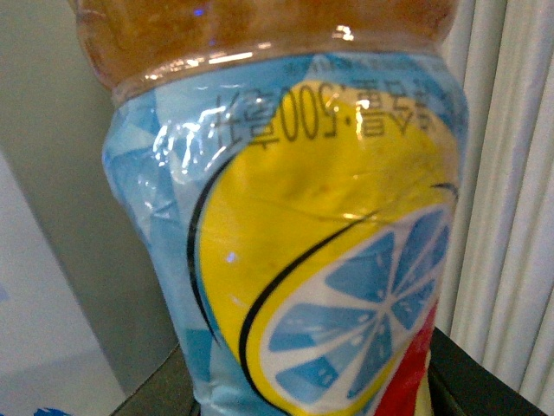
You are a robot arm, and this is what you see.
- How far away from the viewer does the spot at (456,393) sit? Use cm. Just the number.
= 6.3
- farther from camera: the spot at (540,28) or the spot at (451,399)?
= spot at (540,28)
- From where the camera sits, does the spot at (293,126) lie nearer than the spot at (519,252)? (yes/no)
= Yes.
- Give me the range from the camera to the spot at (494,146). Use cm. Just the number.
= 35.7
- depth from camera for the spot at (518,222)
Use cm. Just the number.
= 36.1
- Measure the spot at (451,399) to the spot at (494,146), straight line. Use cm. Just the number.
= 36.8
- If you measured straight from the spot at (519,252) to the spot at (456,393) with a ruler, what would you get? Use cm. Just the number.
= 38.3
